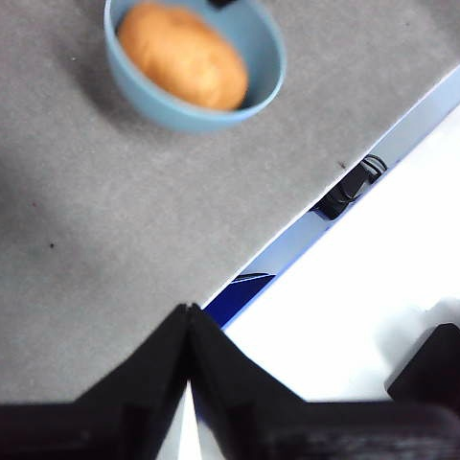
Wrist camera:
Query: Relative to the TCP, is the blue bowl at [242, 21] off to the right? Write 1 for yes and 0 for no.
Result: 1
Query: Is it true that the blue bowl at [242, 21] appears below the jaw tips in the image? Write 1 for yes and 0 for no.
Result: 0
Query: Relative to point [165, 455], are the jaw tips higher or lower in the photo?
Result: higher
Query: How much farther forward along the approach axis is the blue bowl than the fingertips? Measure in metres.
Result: 0.280 m
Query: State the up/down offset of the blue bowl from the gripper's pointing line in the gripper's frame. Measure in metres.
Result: 0.105 m up
